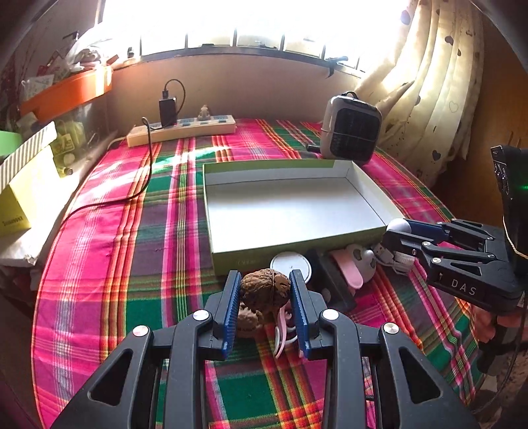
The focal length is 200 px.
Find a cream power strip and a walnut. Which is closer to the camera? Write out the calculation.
Cream power strip: pixel (191, 127), depth ≈ 38.7 cm
Walnut: pixel (264, 289), depth ≈ 10.1 cm
Comparison: 10.1 < 38.7
Closer: walnut
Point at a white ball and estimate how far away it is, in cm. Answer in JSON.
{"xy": [398, 224], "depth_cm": 16.1}
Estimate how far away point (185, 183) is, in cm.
27.3
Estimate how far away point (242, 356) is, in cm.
13.4
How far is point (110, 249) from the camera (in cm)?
18.1
